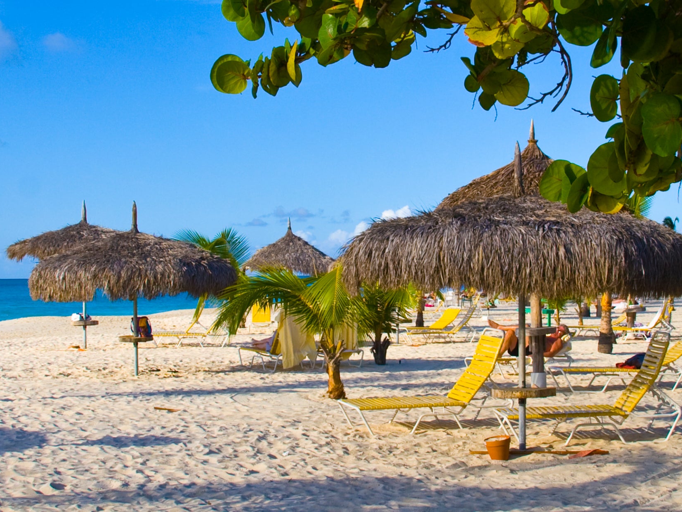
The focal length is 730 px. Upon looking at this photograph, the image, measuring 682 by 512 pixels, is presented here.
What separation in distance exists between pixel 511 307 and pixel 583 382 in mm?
29322

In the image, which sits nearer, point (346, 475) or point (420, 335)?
point (346, 475)

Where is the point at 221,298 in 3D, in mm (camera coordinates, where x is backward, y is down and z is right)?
(-10157, 591, -1665)

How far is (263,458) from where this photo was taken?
562cm

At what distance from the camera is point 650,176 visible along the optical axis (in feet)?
6.08

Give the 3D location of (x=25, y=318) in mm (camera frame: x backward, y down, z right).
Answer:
(-32821, 2853, -14393)

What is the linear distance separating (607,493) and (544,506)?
0.54 metres

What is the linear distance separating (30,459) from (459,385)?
3704 millimetres

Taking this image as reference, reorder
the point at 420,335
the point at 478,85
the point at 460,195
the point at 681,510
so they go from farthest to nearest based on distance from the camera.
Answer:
the point at 420,335 → the point at 460,195 → the point at 681,510 → the point at 478,85

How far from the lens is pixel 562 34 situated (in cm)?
180

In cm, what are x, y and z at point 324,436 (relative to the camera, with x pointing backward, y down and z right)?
(-638, 157, -15)

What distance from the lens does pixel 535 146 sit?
8343mm

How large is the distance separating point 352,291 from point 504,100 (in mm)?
4939

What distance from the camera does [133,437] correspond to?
245 inches

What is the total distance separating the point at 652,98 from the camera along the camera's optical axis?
1.67 meters

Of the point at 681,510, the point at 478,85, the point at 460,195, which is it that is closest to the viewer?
the point at 478,85

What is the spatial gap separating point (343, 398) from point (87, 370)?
15.7 feet

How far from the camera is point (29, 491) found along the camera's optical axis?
461cm

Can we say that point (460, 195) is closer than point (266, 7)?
No

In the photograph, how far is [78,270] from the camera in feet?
33.3

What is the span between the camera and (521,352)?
6.22 m

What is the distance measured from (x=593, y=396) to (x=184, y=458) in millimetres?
5057
